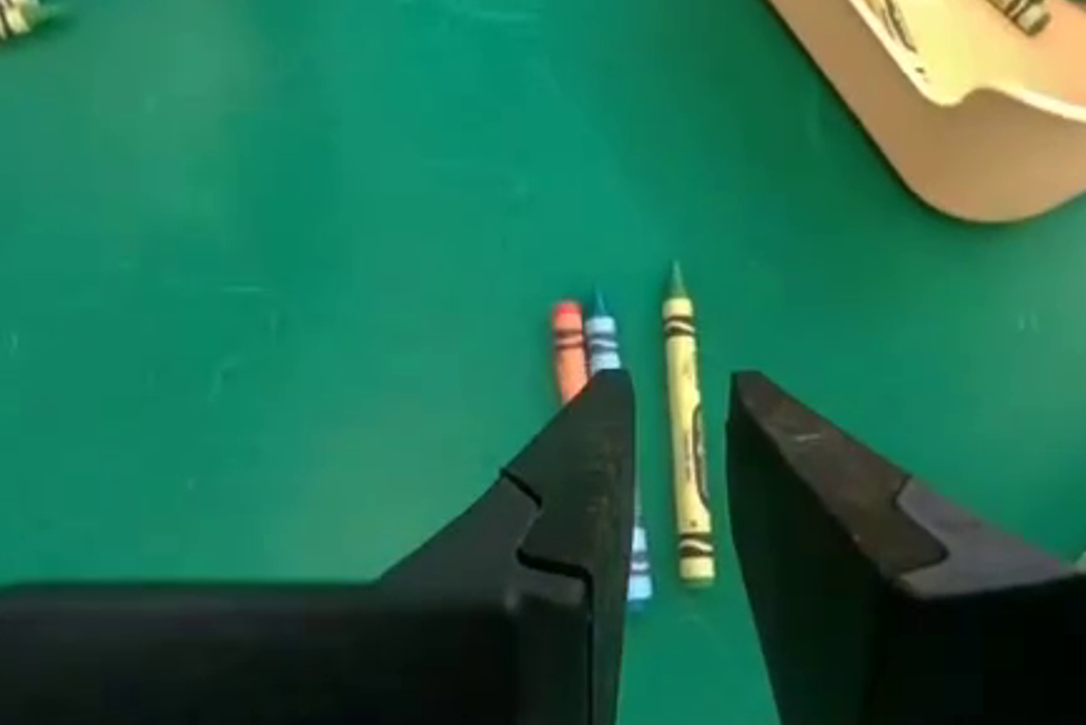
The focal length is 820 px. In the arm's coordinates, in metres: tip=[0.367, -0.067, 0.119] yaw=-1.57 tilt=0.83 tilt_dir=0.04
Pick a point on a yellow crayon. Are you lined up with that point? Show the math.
Yellow crayon: pixel (683, 435)
Spot straight below the gripper: (673, 545)
Gap right in the picture ≈ 0.003 m
Gap up in the picture ≈ 0.029 m
Picture right, in the arm's axes = (cos(yaw), sin(yaw)) = (cos(-1.57), sin(-1.57)) = (0.001, -1.000)
Picture up, in the arm's axes = (-sin(yaw), cos(yaw)) = (1.000, 0.001)
Move = gap right * picture right + gap up * picture up = 0.003 * (0.001, -1.000) + 0.029 * (1.000, 0.001) = (0.029, -0.003) m
Goal = tip + move = (0.367, -0.067) + (0.029, -0.003) = (0.396, -0.070) m
Length of the move = sqrt(0.029^2 + (-0.003)^2) = 0.029 m
Lined up (within 0.02 m)? 0.029 >= 0.02, so no
